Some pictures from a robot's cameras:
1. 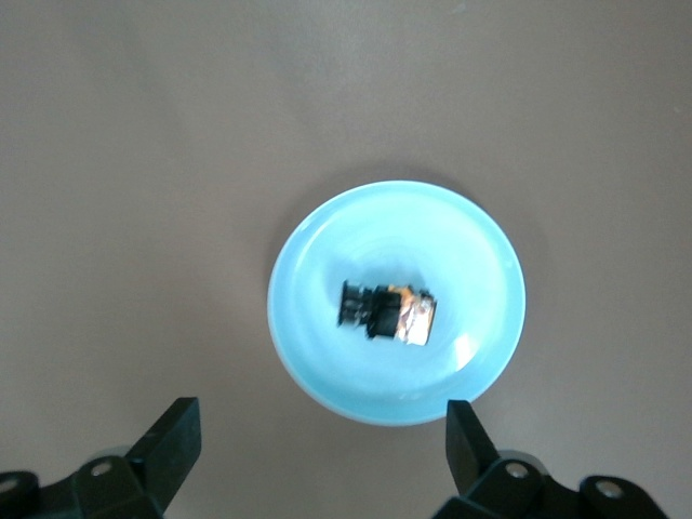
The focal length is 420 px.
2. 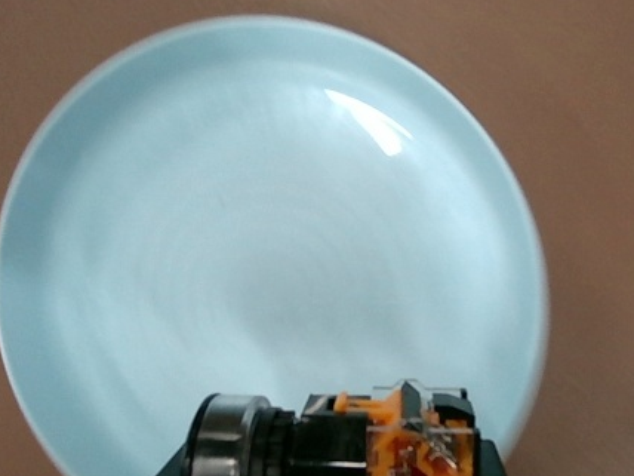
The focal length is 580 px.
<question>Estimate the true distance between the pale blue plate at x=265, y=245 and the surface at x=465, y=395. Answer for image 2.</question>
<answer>9.1 cm</answer>
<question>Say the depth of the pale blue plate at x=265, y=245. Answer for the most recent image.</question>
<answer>20.6 cm</answer>
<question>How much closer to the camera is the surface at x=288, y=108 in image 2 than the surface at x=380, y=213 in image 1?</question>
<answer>10.8 cm</answer>
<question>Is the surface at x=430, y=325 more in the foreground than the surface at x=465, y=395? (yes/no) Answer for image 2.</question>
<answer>no</answer>
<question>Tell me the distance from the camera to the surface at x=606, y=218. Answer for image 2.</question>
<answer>18.9 cm</answer>
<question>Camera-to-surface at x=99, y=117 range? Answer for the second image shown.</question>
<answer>20.3 cm</answer>
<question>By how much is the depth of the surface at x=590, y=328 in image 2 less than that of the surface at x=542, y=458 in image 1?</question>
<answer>16.1 cm</answer>
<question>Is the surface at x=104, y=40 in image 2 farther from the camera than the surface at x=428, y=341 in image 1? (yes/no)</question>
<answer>no</answer>
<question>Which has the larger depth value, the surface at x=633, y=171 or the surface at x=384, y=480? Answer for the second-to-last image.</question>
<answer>the surface at x=384, y=480</answer>
